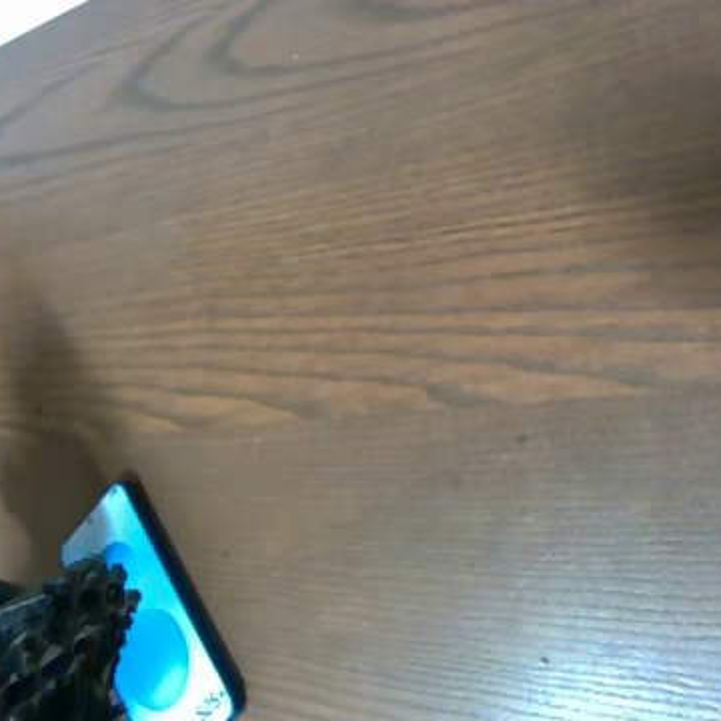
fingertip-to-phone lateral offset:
left by 132mm
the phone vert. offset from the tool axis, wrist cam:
down by 235mm
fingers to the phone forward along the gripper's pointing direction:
173mm
